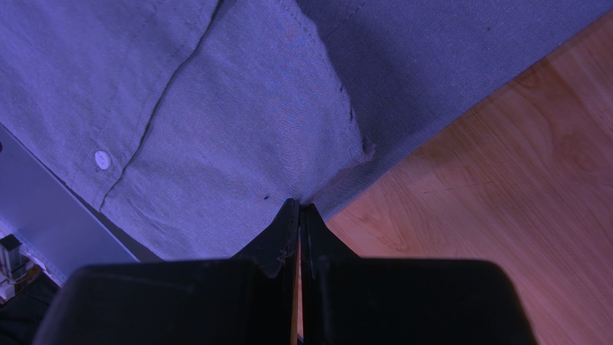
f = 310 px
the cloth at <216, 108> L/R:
left
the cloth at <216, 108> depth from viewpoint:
163 mm
